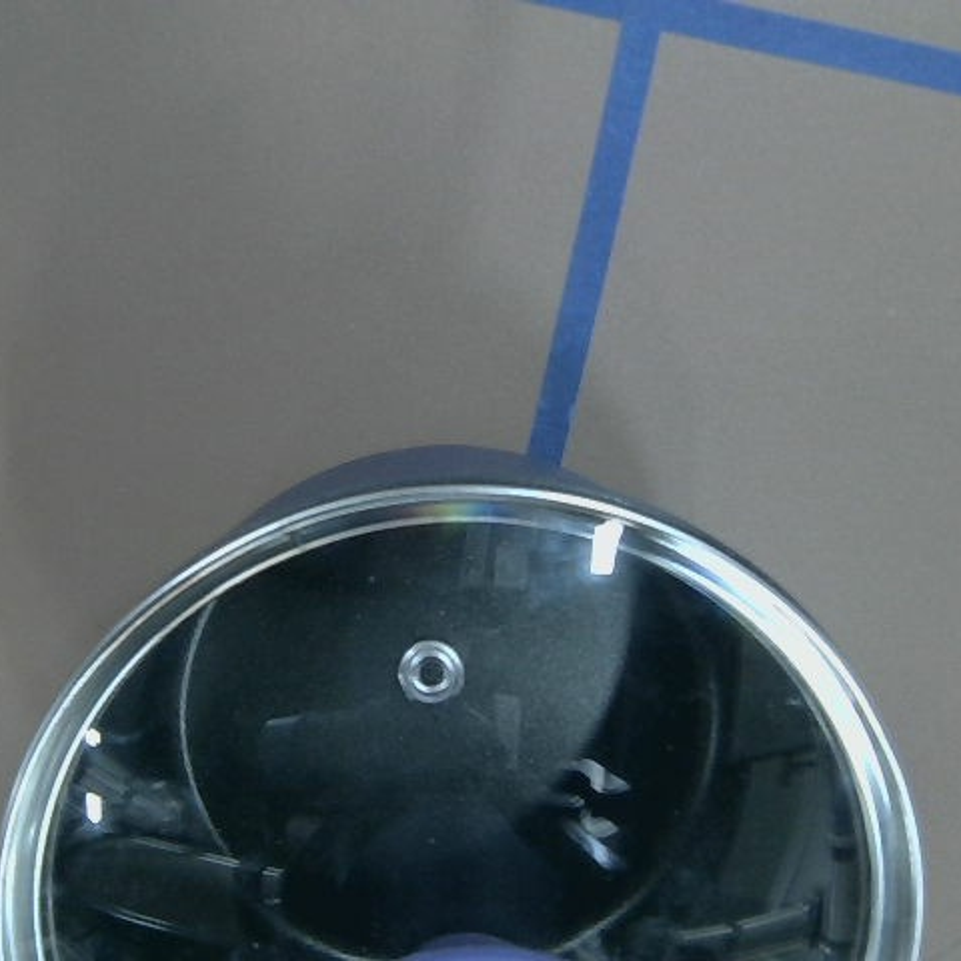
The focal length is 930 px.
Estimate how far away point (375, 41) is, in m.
0.231
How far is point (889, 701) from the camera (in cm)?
26.4
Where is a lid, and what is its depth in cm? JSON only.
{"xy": [507, 719], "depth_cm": 23.5}
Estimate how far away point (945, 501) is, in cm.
25.3
